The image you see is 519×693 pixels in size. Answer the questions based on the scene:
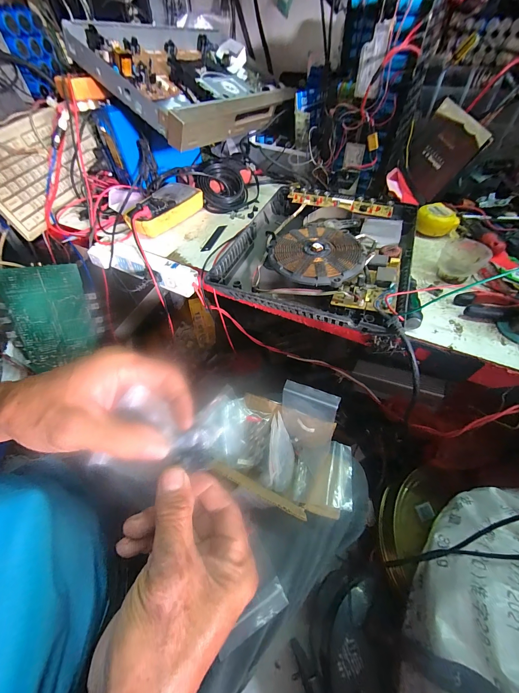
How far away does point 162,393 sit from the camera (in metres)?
0.217

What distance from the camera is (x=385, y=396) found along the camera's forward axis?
59.9cm

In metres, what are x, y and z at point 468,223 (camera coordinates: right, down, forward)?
(0.383, -0.226, 0.489)

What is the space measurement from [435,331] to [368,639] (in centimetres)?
52.8

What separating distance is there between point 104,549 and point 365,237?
55.5cm

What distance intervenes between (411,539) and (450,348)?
1.287 ft

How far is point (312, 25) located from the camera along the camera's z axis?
59.3 cm

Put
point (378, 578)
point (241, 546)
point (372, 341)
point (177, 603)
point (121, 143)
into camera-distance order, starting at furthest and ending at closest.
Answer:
1. point (121, 143)
2. point (378, 578)
3. point (372, 341)
4. point (241, 546)
5. point (177, 603)

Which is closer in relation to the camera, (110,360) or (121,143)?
(110,360)

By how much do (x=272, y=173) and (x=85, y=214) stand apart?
0.464 m

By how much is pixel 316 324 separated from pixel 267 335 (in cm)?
33.5

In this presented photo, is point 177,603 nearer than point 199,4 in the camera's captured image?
Yes

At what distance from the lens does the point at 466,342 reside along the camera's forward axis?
1.160ft

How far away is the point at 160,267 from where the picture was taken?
1.599 feet

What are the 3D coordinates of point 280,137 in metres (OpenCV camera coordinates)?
(0.054, -0.530, 0.675)

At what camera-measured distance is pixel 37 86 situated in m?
0.658

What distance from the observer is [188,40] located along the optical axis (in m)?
0.593

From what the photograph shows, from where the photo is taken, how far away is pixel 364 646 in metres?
0.455

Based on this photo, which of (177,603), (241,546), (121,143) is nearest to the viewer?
(177,603)

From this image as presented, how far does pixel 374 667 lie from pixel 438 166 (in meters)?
0.904

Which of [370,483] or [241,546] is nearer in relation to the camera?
[241,546]

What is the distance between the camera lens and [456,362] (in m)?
0.359

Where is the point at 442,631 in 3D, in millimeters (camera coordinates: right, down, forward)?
(212, 329, 307)
